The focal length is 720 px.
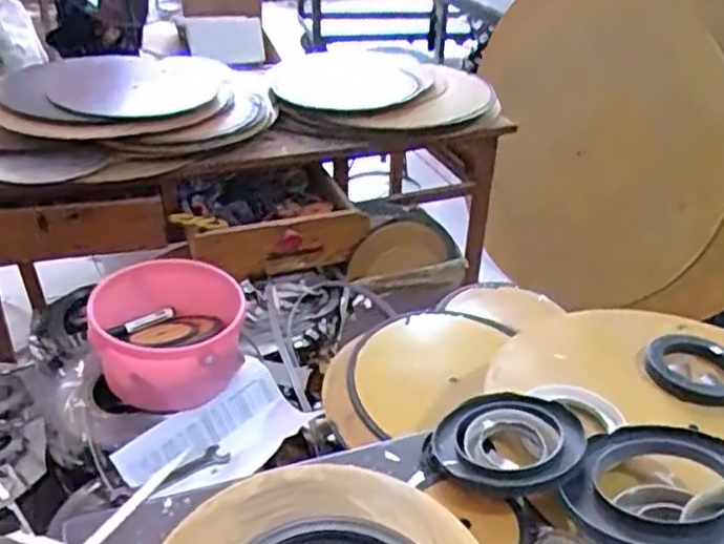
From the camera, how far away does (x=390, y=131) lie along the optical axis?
1.474m

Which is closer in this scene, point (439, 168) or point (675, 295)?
point (675, 295)

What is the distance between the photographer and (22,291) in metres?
1.858

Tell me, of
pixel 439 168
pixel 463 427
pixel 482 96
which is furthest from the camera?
pixel 439 168

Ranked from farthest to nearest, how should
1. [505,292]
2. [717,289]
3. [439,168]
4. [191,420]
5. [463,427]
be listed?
1. [439,168]
2. [717,289]
3. [505,292]
4. [191,420]
5. [463,427]

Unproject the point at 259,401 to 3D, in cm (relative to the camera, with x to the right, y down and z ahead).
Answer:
(-15.9, 20.2, 112.3)

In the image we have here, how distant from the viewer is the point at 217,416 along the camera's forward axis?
1051 millimetres

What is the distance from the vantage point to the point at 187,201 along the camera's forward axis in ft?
4.532

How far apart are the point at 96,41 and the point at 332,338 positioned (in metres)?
1.379

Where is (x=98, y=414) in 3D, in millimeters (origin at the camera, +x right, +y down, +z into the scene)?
(-370, 199, 1013)

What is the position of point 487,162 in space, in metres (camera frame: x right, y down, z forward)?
(0.297, -0.260, 1.712)

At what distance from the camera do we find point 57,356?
50.04 inches

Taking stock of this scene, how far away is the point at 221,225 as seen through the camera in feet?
4.165

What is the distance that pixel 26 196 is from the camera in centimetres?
120.6

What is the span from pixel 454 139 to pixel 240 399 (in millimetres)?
778

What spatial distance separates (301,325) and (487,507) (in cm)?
61.0

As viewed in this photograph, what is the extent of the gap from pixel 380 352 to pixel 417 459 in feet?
0.975

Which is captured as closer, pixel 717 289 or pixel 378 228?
pixel 378 228

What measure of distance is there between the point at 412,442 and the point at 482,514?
121 mm

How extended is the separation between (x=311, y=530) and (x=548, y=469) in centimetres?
24.6

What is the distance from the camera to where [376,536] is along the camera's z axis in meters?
0.615

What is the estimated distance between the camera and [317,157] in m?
1.444
